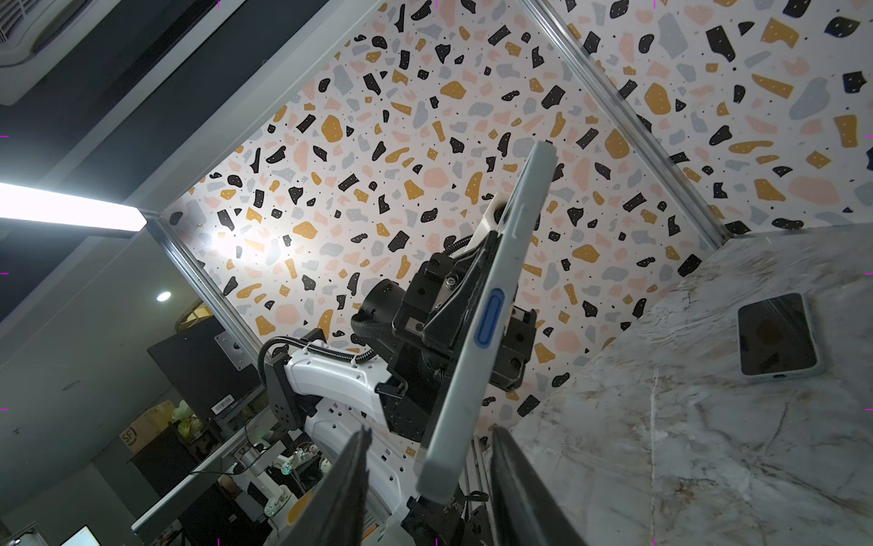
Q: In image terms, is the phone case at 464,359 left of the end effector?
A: Nope.
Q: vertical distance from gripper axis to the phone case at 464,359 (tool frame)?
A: Jog 0.017 meters up.
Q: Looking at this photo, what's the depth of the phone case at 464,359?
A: Its depth is about 0.102 meters.
